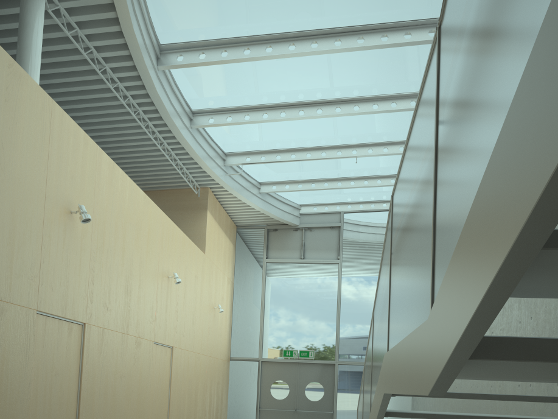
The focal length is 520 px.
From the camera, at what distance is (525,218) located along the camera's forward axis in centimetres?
81

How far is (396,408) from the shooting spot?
12142 mm

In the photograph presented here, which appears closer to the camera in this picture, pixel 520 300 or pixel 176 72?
pixel 520 300

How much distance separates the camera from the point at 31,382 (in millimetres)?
4607

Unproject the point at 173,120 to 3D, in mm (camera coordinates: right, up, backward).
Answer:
(-1598, 1275, -8564)

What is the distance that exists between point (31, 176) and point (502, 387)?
5.29 meters

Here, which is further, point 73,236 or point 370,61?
point 370,61

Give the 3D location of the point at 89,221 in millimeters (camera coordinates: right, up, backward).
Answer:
(-1999, -141, -5664)

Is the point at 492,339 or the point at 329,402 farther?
the point at 329,402

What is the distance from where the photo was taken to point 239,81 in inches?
340

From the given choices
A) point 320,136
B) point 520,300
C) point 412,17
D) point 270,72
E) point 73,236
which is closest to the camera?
point 520,300

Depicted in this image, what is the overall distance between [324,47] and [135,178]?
4954 millimetres

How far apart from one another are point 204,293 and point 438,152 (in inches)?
371

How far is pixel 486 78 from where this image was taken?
123cm

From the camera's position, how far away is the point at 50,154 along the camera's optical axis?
17.6 ft

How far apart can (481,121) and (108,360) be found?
19.4ft

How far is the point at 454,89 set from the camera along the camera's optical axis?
5.23ft

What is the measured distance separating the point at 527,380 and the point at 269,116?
722 cm

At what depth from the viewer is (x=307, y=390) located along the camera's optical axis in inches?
496

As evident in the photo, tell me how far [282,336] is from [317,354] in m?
1.01

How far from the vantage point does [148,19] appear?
7240mm

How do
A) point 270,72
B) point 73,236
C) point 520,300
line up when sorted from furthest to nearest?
point 270,72
point 73,236
point 520,300

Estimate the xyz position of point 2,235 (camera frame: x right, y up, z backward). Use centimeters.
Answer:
(-233, -22, -449)
